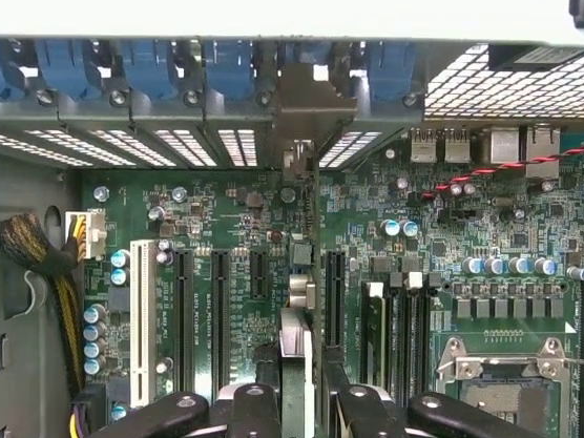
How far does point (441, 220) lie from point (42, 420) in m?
0.226

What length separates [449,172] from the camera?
22.9cm

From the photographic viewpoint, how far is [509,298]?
0.757 feet

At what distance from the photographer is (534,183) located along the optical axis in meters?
0.233

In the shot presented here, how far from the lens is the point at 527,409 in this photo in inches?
9.04

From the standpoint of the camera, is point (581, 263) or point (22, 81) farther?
point (581, 263)

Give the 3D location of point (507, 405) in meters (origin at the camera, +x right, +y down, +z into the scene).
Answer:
(0.119, 0.104, 0.229)

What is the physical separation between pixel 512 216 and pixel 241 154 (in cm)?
15.5

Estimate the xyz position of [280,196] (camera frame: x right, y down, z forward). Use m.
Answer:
(-0.006, -0.012, 0.224)

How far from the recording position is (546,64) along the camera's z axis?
98 mm

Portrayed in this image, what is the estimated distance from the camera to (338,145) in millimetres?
155

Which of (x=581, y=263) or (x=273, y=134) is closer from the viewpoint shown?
(x=273, y=134)

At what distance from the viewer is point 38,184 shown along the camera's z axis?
7.28 inches

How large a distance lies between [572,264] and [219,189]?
7.92 inches

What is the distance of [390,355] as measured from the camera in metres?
0.224

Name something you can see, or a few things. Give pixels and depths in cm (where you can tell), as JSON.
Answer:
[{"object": "motherboard", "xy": [224, 224], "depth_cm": 22.2}, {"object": "gpu", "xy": [296, 327]}]

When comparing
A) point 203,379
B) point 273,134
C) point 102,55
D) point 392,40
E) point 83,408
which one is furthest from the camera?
point 203,379

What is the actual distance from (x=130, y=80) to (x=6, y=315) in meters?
0.123
